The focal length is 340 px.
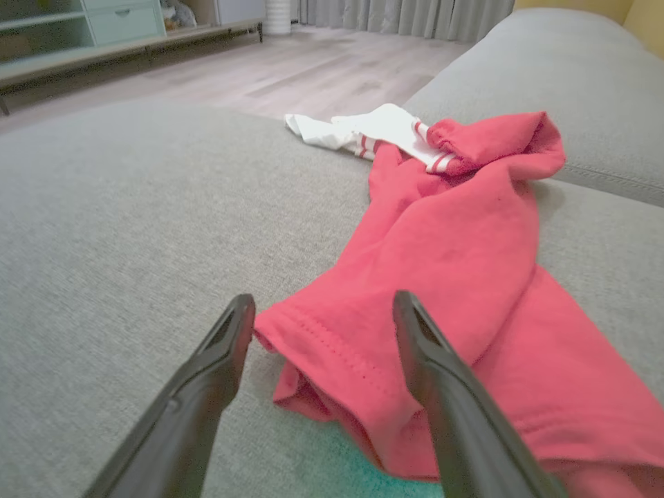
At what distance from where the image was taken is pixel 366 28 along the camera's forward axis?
3380 millimetres

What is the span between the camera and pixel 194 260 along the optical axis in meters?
0.19

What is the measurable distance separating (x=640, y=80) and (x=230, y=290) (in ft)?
2.81

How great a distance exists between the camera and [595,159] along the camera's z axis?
0.42m

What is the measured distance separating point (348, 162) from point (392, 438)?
0.23 m

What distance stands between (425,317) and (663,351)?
136mm

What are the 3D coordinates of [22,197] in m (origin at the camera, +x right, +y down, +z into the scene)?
(-0.230, -0.039, 0.242)

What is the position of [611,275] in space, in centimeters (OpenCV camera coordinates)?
(15.2, 1.5, 18.7)

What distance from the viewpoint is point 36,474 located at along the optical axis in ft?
0.35

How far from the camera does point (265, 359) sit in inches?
5.54

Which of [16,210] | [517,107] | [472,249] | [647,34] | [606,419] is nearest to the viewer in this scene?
[606,419]

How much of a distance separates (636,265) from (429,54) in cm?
286.5

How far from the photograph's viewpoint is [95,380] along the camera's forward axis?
134 mm

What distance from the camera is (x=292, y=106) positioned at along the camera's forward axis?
1615 mm

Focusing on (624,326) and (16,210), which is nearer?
(624,326)

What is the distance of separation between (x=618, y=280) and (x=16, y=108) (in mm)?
2187

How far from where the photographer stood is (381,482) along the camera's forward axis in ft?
0.35

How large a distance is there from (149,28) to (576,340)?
2.41 metres

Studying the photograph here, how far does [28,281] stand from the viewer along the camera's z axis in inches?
6.92

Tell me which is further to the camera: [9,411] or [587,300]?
[587,300]

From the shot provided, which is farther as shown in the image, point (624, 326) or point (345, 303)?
point (624, 326)

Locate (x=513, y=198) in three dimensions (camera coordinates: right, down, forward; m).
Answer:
(0.092, -0.026, 0.179)

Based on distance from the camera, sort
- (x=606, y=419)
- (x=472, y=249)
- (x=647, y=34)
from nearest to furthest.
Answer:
(x=606, y=419)
(x=472, y=249)
(x=647, y=34)
